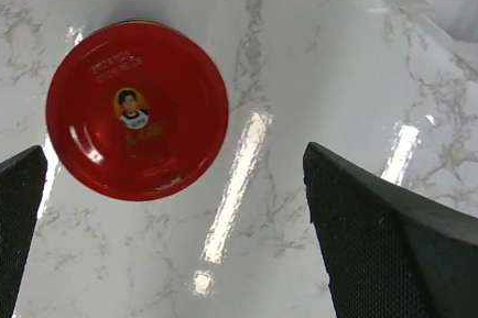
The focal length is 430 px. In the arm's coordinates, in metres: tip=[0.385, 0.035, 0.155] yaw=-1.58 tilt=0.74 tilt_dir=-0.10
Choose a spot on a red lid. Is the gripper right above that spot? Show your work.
Red lid: pixel (137, 108)
Where the gripper would land: (170, 148)
Error right in the image ≈ -0.011 m
Error up in the image ≈ 0.016 m
Image right, in the arm's axes = (cos(yaw), sin(yaw)) = (cos(-1.58), sin(-1.58)) = (-0.009, -1.000)
Image up, in the arm's axes = (-sin(yaw), cos(yaw)) = (1.000, -0.009)
Move = error right · image right + error up · image up = -0.011 · (-0.009, -1.000) + 0.016 · (1.000, -0.009) = (0.016, 0.011) m
Target = tip + move = (0.385, 0.035) + (0.016, 0.011) = (0.401, 0.046) m
Length of the move = √(0.016² + 0.011²) = 0.019 m
Lined up (within 0.02 m)? 0.019 < 0.02, so yes
